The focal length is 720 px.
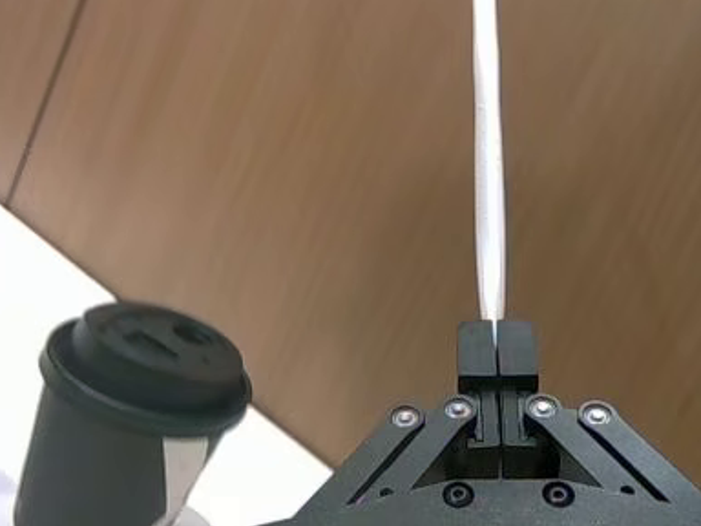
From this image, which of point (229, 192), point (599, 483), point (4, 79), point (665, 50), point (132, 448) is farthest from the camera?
point (4, 79)

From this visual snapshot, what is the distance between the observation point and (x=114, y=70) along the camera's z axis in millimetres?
624

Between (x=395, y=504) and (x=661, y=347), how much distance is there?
30.2cm

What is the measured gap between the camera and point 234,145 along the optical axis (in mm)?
547

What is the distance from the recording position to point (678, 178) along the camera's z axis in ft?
1.22

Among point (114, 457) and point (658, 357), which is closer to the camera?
point (114, 457)

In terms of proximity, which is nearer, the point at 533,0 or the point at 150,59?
the point at 533,0

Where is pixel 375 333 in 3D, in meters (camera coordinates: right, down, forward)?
(0.017, 0.046, 0.476)

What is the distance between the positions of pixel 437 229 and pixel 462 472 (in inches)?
12.22

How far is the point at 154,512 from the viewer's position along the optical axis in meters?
0.32

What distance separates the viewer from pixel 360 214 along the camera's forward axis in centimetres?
48.4

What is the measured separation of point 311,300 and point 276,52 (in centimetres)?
18.3

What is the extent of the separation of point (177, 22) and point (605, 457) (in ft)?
1.76

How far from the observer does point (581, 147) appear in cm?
40.2

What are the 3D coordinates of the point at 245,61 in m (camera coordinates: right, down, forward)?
(-0.077, -0.151, 0.544)

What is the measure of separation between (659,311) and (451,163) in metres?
0.15

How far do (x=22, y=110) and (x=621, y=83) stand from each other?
1.806ft

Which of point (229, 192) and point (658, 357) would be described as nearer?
point (658, 357)

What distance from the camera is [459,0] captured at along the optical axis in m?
0.45

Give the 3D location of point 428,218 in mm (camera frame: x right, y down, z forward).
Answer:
(50, -29, 456)

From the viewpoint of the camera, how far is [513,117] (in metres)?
0.42

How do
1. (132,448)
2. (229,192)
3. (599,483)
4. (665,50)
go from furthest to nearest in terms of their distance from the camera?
(229,192) → (665,50) → (132,448) → (599,483)

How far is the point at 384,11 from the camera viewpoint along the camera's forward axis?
0.48 meters
